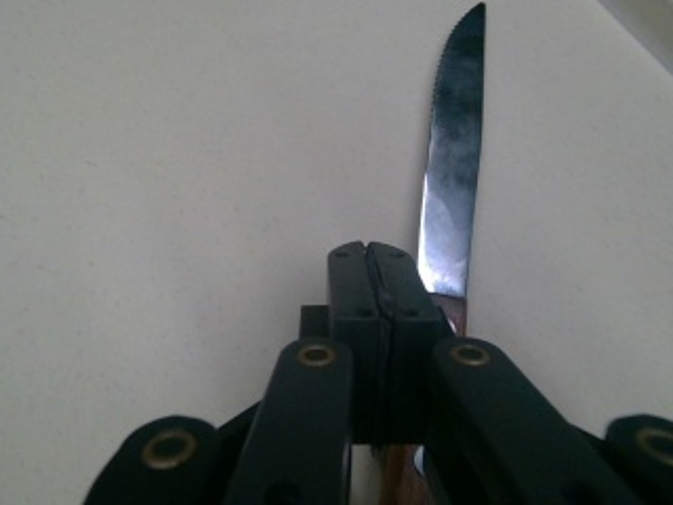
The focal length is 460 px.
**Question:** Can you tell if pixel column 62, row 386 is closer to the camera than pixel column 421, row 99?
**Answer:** Yes

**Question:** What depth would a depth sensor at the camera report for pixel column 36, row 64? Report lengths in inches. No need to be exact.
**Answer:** 5 inches

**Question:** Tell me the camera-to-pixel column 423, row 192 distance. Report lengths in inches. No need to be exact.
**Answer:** 5 inches

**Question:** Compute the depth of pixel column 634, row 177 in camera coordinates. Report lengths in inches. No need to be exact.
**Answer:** 5 inches

